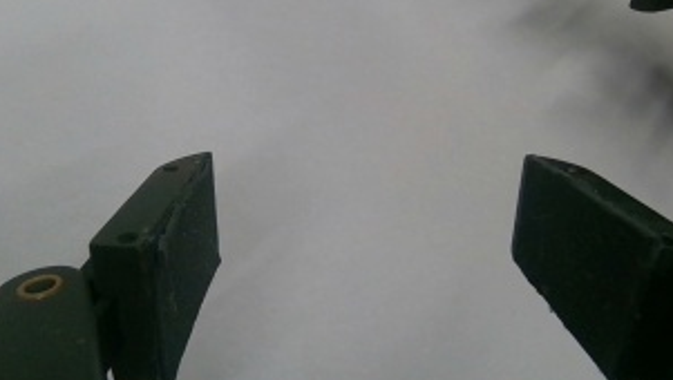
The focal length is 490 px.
Q: How far away from the viewer does point [119, 309] sit in centimeters? Just the number.
A: 7.0
Q: Report the point-to-point distance between point [378, 70] and point [195, 43]. (Unit: centimeters) Just the number.
A: 9.0
Q: dist point [430, 148] to point [144, 146] in centimeters? Just the number.
A: 12.9
Q: depth from camera for point [430, 148]
(Unit: centimeters) Just the number.
A: 23.1
